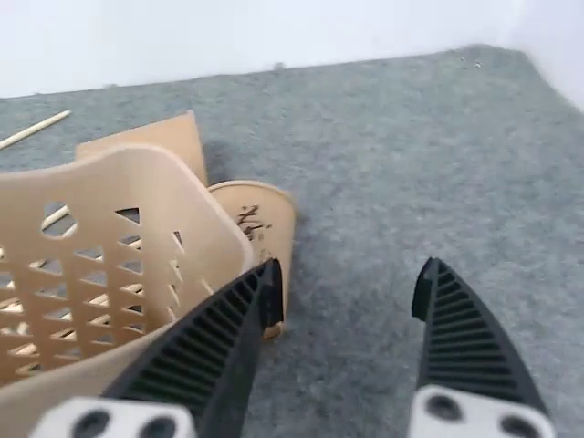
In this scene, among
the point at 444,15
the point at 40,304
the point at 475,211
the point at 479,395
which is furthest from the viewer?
the point at 444,15

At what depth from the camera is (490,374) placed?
83 mm

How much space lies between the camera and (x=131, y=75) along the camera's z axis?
1.520 ft

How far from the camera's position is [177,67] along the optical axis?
471 mm

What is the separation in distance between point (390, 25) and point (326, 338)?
0.399 metres

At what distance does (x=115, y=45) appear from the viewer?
17.12 inches

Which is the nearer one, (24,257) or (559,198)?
(24,257)

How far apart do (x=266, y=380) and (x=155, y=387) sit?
0.198m

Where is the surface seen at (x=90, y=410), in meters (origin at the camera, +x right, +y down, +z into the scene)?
(-0.038, 0.034, 0.074)

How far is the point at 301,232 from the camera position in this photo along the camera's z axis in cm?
37.3

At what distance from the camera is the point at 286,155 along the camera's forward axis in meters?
0.452

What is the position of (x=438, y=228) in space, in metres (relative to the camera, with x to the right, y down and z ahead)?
(0.134, 0.009, 0.400)

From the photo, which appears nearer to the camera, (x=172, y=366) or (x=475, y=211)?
(x=172, y=366)

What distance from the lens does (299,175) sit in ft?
1.414

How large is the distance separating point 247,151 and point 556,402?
0.350 metres

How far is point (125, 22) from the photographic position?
42.2cm

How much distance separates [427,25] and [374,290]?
1.214ft
